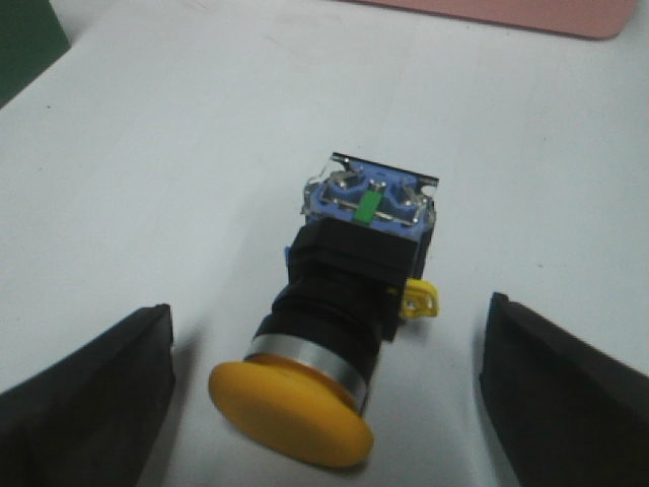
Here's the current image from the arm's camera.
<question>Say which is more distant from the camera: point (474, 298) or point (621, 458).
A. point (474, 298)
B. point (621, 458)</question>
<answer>A.</answer>
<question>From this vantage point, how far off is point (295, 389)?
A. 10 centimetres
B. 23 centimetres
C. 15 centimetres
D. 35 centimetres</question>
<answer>A.</answer>
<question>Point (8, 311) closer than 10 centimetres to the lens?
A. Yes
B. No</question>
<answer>B.</answer>
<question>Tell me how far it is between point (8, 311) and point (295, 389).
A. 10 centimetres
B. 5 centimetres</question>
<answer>A.</answer>
